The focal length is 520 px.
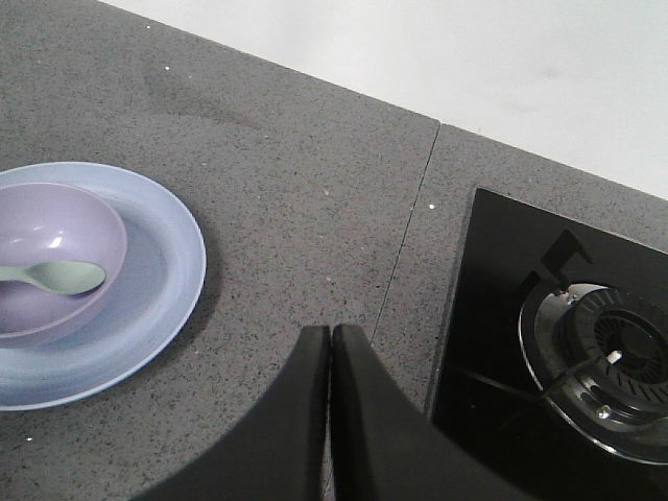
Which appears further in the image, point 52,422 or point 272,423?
point 52,422

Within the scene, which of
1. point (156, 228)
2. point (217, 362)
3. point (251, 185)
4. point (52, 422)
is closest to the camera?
point (52, 422)

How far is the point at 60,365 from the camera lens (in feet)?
1.16

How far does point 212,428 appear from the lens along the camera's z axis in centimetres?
35.5

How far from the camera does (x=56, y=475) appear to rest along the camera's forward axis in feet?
1.04

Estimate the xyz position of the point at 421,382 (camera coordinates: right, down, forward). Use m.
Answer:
(0.066, 0.117, 0.405)

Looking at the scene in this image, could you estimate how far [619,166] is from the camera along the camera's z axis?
605 mm

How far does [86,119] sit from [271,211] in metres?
0.22

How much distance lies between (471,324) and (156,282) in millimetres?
264

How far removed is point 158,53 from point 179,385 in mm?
430

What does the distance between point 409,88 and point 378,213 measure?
192 millimetres

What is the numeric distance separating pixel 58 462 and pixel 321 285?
0.23 meters

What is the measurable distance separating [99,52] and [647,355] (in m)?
0.64

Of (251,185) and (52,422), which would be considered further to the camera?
(251,185)

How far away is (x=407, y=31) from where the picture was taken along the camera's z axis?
0.58m

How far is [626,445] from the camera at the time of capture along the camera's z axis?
0.38 metres

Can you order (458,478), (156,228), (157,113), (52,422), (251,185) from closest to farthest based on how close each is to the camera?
1. (458,478)
2. (52,422)
3. (156,228)
4. (251,185)
5. (157,113)

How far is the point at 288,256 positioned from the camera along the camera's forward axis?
464mm

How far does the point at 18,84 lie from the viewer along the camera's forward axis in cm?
54.6

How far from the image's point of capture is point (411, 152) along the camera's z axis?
1.943 ft

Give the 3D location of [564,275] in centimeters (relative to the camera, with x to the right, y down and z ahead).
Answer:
(20.8, 3.9, 47.6)

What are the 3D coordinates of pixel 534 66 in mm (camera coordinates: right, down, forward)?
(213, -179, 560)

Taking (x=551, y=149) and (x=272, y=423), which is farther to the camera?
(x=551, y=149)
